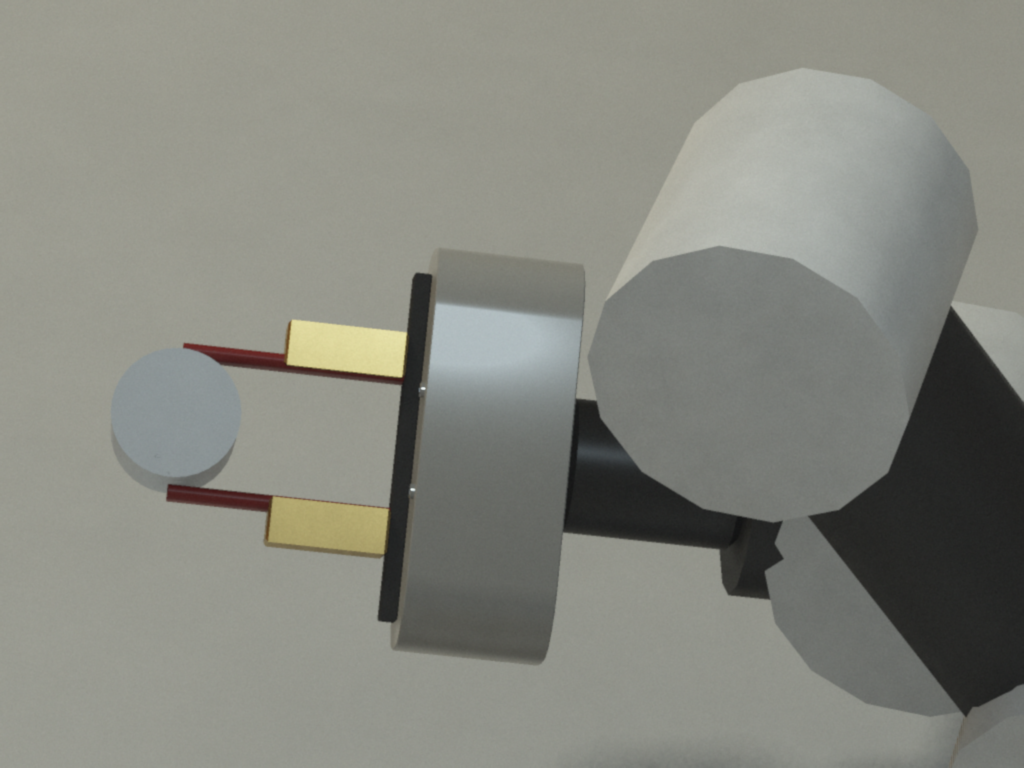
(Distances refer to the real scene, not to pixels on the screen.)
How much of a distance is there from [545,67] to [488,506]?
1.758ft

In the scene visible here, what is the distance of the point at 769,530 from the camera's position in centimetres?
125.9

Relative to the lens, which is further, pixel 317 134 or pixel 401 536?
pixel 317 134

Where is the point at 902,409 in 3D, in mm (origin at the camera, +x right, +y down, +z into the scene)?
(115, 8, 1120)

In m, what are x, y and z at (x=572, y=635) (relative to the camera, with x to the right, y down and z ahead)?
(0.023, 0.094, 1.416)

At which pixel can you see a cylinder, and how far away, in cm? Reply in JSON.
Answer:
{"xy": [174, 419], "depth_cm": 124.8}

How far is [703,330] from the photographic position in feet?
3.691

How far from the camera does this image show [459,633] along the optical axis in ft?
4.116

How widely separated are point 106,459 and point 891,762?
0.345 metres

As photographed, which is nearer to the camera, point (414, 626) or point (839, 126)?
point (839, 126)

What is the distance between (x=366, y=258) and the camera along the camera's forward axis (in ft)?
5.324

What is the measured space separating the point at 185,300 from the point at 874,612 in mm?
433

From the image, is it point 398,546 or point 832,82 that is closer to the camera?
point 832,82

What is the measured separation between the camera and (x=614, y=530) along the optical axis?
1.278 m

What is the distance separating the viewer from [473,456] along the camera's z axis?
49.39 inches

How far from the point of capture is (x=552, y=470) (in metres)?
1.257

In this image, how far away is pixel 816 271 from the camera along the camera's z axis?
3.617 feet
